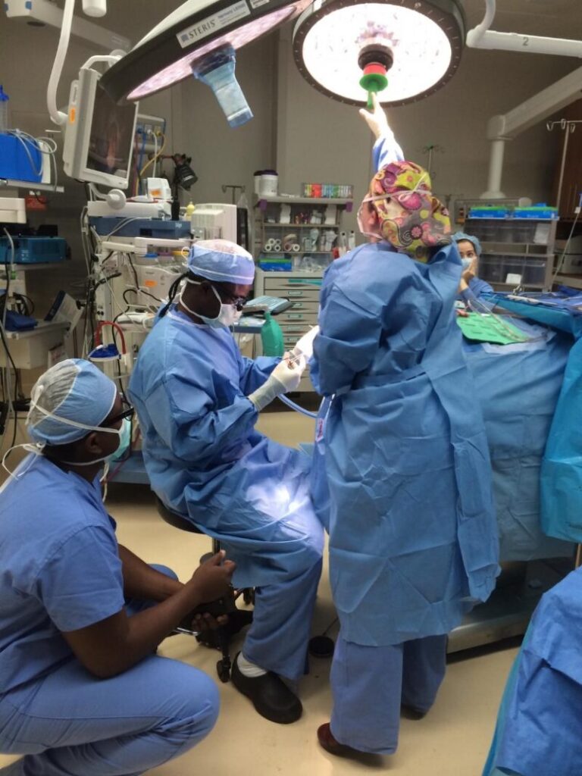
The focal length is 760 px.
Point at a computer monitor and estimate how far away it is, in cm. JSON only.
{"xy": [98, 134], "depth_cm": 266.1}
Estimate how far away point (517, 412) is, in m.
2.011
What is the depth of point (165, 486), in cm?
213.0
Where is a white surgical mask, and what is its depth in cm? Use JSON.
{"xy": [223, 312], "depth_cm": 220.1}
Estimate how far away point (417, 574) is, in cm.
183.3
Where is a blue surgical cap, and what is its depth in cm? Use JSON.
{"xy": [69, 401], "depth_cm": 162.0}
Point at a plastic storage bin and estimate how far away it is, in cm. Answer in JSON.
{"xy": [536, 212], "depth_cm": 426.6}
